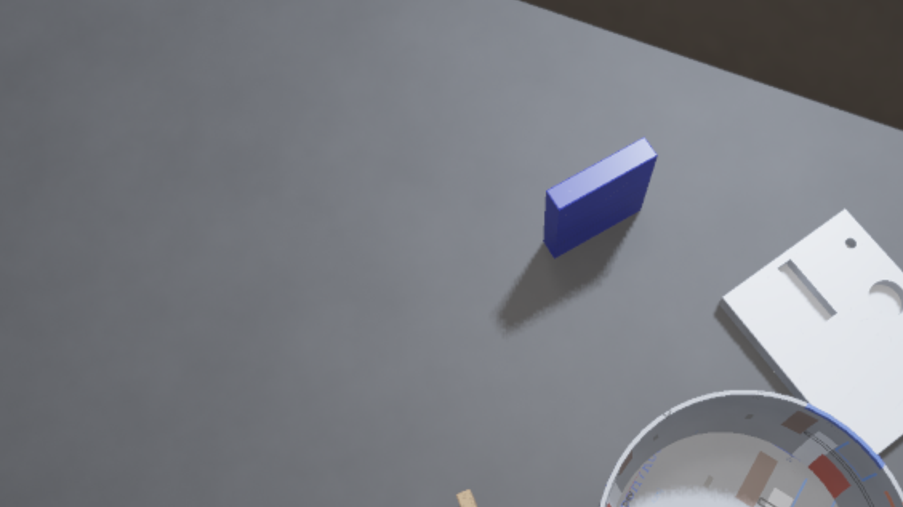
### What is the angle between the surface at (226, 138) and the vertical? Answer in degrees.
90

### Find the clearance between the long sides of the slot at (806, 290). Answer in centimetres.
1.2

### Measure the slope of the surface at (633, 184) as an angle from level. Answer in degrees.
90

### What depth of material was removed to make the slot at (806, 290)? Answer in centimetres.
1.1

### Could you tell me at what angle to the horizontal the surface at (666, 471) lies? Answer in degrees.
0

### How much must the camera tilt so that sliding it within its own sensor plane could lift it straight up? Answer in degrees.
70

